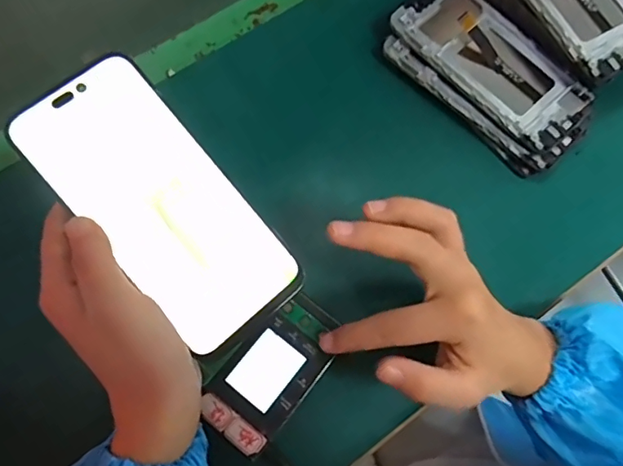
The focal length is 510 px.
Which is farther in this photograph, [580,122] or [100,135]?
[580,122]

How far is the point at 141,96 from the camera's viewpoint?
0.880ft

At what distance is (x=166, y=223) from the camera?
0.856 ft

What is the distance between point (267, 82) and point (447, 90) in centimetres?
14.6

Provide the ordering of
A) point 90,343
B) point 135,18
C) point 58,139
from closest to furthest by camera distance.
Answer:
point 90,343
point 58,139
point 135,18

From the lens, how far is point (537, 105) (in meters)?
0.394

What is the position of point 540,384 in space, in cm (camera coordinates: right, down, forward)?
(13.6, 9.1, 30.7)

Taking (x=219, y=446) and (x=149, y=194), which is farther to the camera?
(x=219, y=446)

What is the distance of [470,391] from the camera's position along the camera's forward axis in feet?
0.891

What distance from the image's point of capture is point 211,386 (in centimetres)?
29.6

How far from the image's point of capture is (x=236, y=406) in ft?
0.968

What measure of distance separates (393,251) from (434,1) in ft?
0.855

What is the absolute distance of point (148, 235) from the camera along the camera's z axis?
0.847ft

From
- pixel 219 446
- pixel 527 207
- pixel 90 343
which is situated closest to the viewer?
pixel 90 343

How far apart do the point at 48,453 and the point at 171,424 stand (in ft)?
0.552

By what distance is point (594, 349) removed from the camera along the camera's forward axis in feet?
0.983

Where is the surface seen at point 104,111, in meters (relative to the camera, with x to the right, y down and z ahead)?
(-0.108, -0.063, 0.263)

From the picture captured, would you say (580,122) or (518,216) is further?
(518,216)

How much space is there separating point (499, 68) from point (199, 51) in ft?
0.778

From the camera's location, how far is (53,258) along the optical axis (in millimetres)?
241

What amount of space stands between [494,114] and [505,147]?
2.6 centimetres

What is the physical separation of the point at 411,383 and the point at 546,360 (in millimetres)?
102

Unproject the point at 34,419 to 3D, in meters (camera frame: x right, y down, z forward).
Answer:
(-0.197, 0.133, 0.350)
